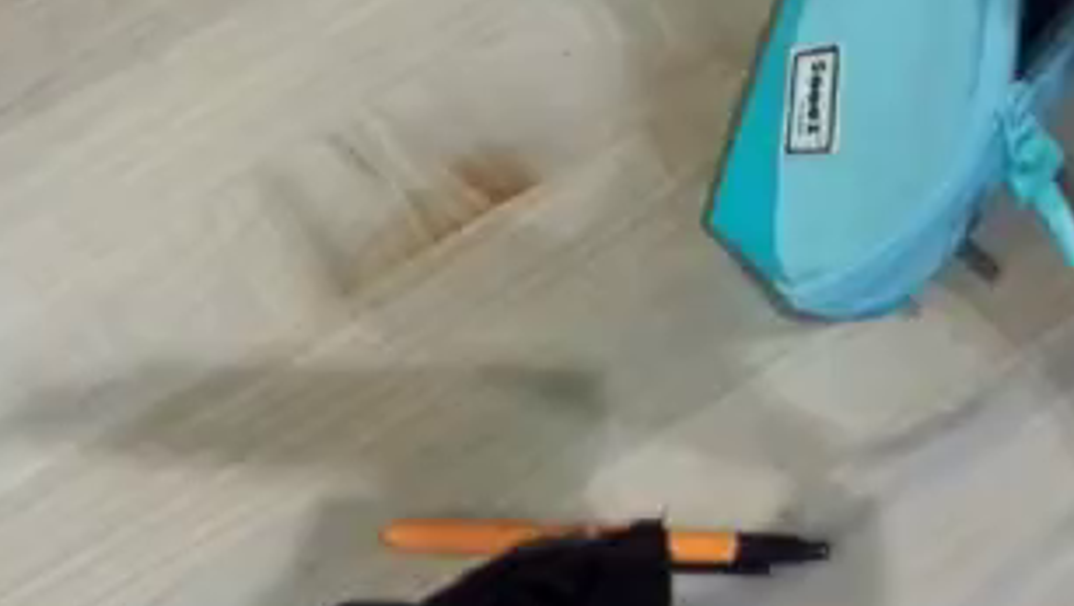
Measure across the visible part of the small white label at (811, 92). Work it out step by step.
Actual span ≈ 3.3 cm
Endpoints: (811, 47), (811, 152)
Span in the image = 152 - 47 = 105 px
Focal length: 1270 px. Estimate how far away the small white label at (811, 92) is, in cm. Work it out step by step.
Depth = focal length · actual span / span in the image = 1270 · 3.3 / 105 = 39.9 cm
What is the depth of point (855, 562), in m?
0.444
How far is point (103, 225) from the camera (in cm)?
38.2
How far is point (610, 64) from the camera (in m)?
0.423
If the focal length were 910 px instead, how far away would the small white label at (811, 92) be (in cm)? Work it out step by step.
Depth = focal length · actual span / span in the image = 910 · 3.3 / 105 = 28.6 cm
